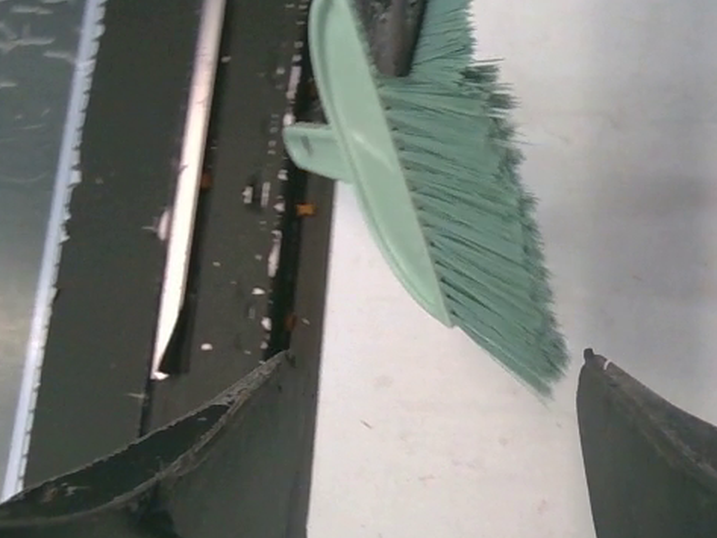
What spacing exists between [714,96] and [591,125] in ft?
0.220

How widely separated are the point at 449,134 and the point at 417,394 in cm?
18.3

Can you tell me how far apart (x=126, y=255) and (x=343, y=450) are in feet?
0.511

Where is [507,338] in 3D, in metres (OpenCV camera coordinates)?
(0.045, 0.021, 0.192)

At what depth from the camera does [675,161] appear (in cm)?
32.4

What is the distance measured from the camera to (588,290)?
320 millimetres

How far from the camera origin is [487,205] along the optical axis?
0.568 feet

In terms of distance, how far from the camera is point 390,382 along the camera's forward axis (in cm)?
33.0

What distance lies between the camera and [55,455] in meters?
0.350

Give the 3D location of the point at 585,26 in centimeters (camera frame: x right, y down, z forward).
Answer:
(12.5, -13.3, 35.0)

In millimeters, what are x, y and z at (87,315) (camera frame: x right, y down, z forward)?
(-141, 25, 364)

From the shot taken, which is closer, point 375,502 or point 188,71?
point 375,502

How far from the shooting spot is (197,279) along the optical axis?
361 mm

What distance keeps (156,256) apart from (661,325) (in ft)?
0.867

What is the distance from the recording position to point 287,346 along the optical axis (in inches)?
13.67

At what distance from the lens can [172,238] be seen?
1.195 ft

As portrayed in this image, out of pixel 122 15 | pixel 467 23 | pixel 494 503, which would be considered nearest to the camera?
pixel 467 23

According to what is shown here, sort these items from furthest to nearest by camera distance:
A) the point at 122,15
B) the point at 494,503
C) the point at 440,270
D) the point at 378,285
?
the point at 122,15 → the point at 378,285 → the point at 494,503 → the point at 440,270

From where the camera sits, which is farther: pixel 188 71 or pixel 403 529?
pixel 188 71

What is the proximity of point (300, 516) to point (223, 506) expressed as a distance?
9.64 inches

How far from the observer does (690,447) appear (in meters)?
0.086

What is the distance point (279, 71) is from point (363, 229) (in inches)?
4.10

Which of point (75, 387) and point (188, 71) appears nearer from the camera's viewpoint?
point (75, 387)
